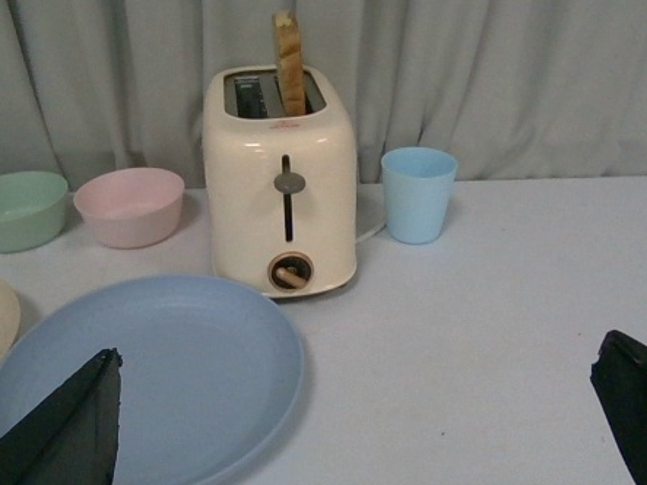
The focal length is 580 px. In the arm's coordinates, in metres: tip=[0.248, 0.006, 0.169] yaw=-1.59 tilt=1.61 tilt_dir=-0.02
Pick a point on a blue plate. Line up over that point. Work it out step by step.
Blue plate: pixel (157, 380)
Going straight down, the gripper lands: below the image
Error right in the image: about -0.115 m
Error up in the image: about 0.259 m
Image right, in the arm's axes = (cos(yaw), sin(yaw)) = (cos(-1.59), sin(-1.59)) = (-0.019, -1.000)
Image up, in the arm's axes = (-sin(yaw), cos(yaw)) = (1.000, -0.019)
Move = error right * image right + error up * image up = -0.115 * (-0.019, -1.000) + 0.259 * (1.000, -0.019) = (0.261, 0.110) m
Target = tip + move = (0.248, 0.006) + (0.261, 0.110) = (0.509, 0.116) m
Distance to move = sqrt(0.261^2 + 0.110^2) = 0.283 m
Lined up before moving (within 0.02 m)? 0.283 >= 0.02, so no
